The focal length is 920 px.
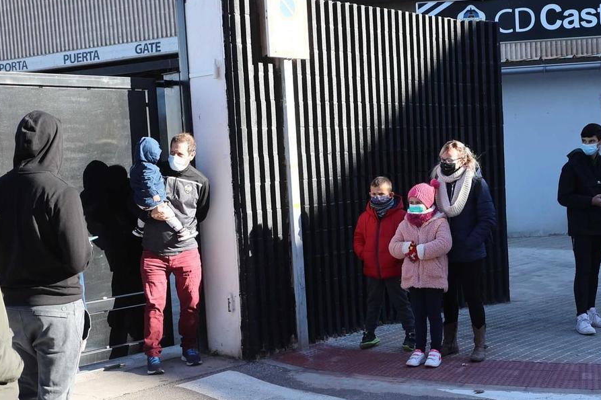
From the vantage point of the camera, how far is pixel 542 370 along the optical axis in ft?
23.8

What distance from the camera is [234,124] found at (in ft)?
25.8

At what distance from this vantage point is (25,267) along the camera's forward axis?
455 cm

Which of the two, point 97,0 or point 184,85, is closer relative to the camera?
point 184,85

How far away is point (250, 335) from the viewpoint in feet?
26.1

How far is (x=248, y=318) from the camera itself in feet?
26.0

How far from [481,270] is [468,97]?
131 inches

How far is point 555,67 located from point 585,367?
36.6 feet

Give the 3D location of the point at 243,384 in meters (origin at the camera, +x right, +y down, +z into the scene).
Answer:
(-0.44, 1.45, 7.17)

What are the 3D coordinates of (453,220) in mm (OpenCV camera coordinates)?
(1263, 169, 7571)

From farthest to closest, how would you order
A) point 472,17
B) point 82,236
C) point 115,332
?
point 472,17 > point 115,332 > point 82,236

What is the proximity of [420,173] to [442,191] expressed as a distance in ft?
7.49

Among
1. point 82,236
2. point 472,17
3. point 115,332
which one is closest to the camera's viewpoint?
point 82,236

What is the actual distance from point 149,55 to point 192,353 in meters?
11.0

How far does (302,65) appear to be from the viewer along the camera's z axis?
28.0ft

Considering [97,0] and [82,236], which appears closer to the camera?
[82,236]

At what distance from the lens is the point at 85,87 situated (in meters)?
7.42

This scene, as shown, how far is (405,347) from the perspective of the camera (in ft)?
26.5

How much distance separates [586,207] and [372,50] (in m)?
2.64

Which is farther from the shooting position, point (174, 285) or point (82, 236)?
point (174, 285)

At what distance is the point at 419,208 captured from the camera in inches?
289

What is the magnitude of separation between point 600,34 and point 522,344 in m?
10.5

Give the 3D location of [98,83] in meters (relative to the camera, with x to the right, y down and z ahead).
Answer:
(-1.62, -0.93, 7.51)
